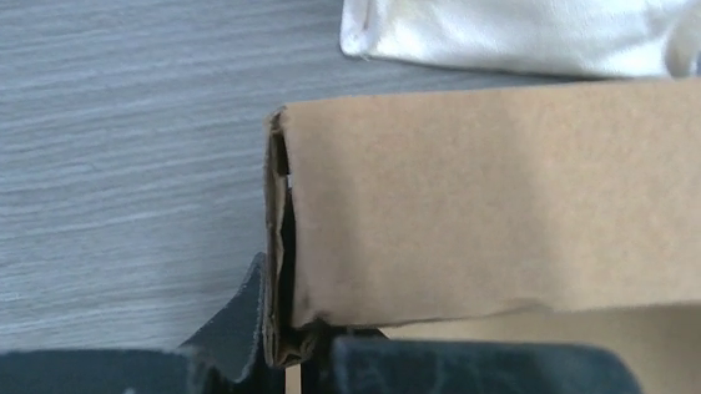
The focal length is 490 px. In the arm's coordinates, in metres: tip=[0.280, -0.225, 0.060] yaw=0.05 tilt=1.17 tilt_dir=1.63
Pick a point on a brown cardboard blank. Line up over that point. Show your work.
Brown cardboard blank: pixel (652, 339)
Spot straight below the gripper: (291, 272)
Error right in the image ≈ 0.136 m
Error up in the image ≈ -0.020 m
Image right, in the arm's axes = (cos(yaw), sin(yaw)) = (cos(0.05), sin(0.05)) = (0.999, 0.050)
Image up, in the arm's axes = (-sin(yaw), cos(yaw)) = (-0.050, 0.999)
Move = error right × image right + error up × image up = 0.136 × (0.999, 0.050) + (-0.020) × (-0.050, 0.999) = (0.137, -0.013) m
Target = tip + move = (0.280, -0.225) + (0.137, -0.013) = (0.417, -0.238) m
Length of the move = √(0.137² + (-0.013)²) = 0.138 m
Lined up already (within 0.02 m)? 0.138 ≥ 0.02, so no
